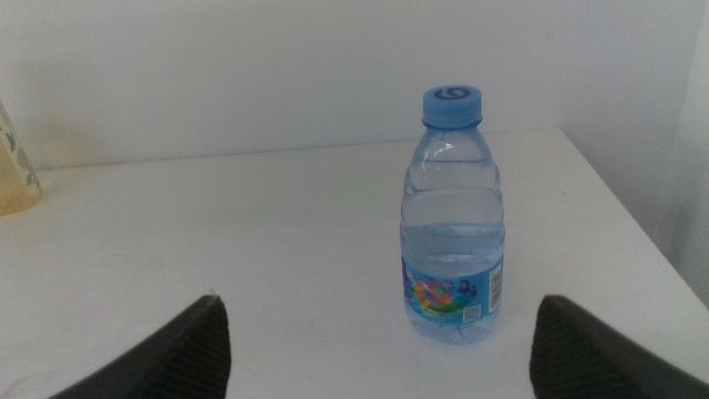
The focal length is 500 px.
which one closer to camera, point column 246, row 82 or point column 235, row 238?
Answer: Point column 235, row 238 is in front.
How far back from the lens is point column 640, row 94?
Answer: Approximately 59.5 cm.
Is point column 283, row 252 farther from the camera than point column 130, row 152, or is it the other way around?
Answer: Point column 130, row 152, it's more distant.
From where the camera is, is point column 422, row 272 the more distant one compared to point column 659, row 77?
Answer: no
